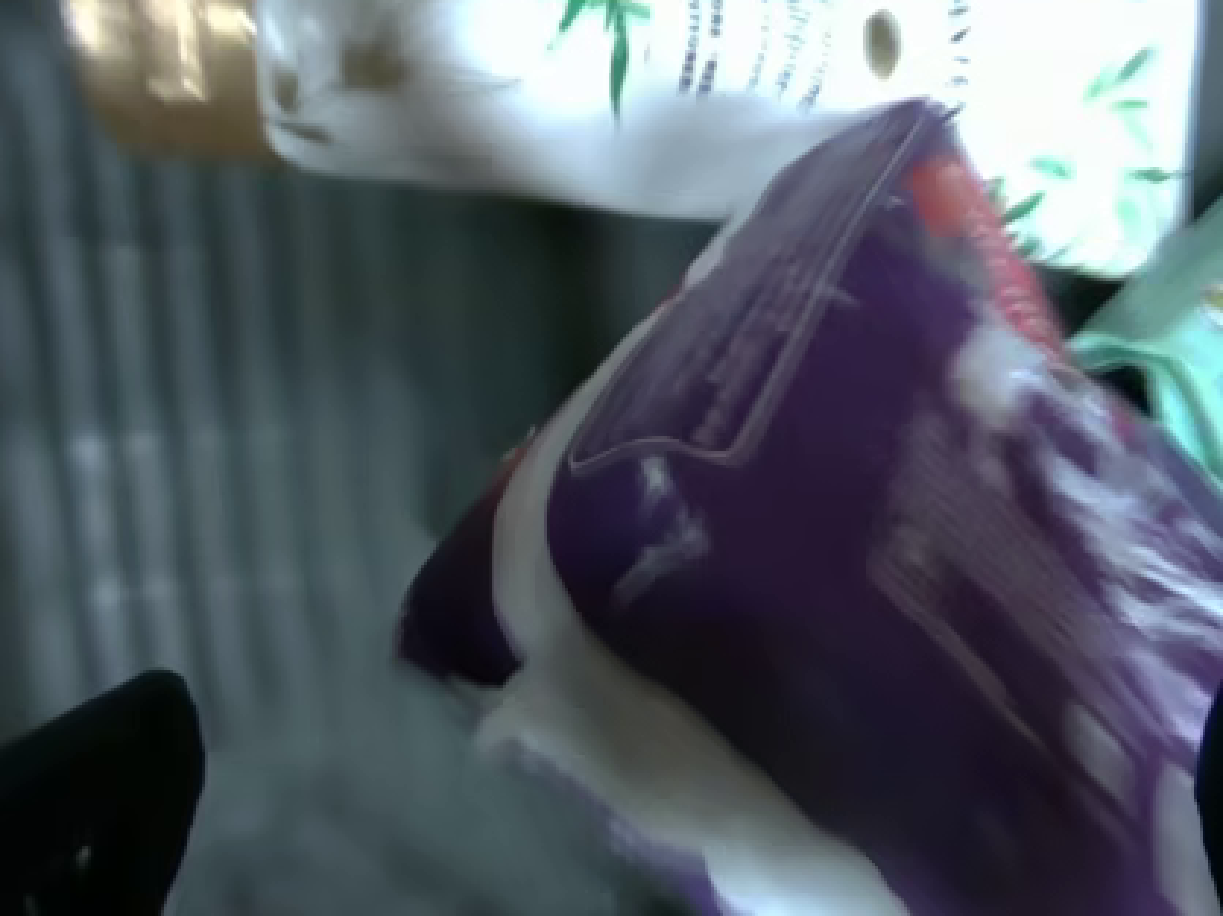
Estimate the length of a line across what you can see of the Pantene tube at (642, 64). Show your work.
True span ≈ 20.8 cm
Edges: (68, 19), (1188, 107)
Span in the image = √((1188 − 68)² + (107 − 19)²) = 1123 px
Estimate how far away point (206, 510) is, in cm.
19.7
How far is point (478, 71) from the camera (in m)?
0.151
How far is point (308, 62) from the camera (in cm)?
14.7
